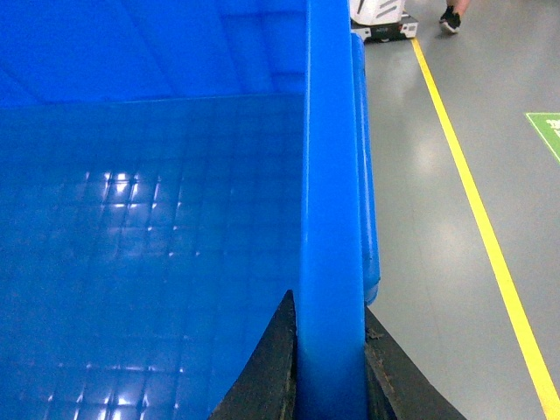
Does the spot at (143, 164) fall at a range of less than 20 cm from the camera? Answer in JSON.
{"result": false}

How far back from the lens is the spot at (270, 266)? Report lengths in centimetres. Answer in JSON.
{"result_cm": 26.3}

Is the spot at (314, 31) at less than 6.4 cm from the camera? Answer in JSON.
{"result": false}

